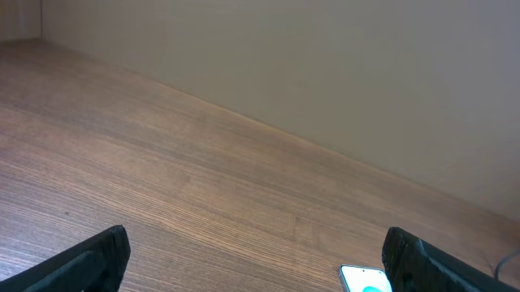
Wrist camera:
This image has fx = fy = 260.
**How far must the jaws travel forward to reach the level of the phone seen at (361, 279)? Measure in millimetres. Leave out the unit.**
147

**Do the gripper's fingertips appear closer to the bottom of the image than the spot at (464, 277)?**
no

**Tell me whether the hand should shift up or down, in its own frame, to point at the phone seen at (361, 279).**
down

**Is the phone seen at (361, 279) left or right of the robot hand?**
right

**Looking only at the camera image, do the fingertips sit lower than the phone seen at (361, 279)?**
no

